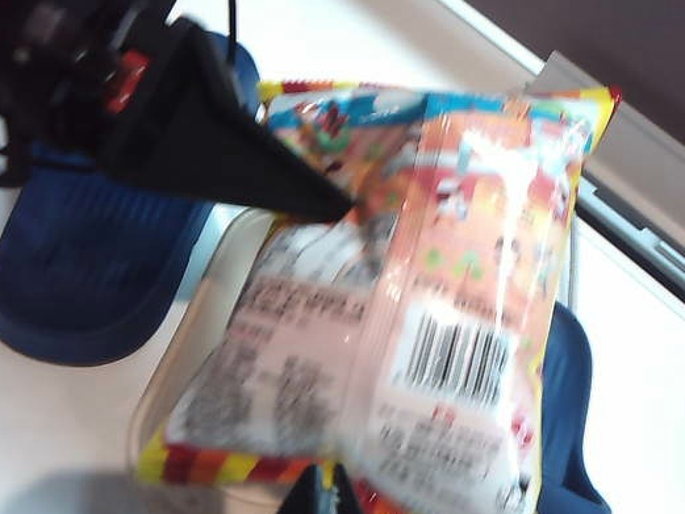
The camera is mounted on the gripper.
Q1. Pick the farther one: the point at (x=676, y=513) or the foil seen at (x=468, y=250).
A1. The point at (x=676, y=513).

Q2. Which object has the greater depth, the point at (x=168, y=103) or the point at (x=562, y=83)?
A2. The point at (x=562, y=83).

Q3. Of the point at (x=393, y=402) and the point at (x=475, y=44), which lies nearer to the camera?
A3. The point at (x=393, y=402).

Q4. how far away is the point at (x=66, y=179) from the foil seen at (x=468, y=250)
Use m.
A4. 0.254m.

